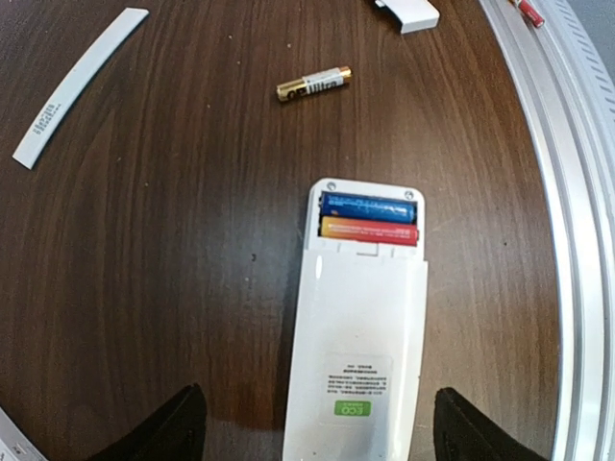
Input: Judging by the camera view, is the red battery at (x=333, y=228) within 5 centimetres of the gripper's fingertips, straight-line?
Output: No
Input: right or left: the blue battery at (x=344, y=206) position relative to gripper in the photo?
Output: Right
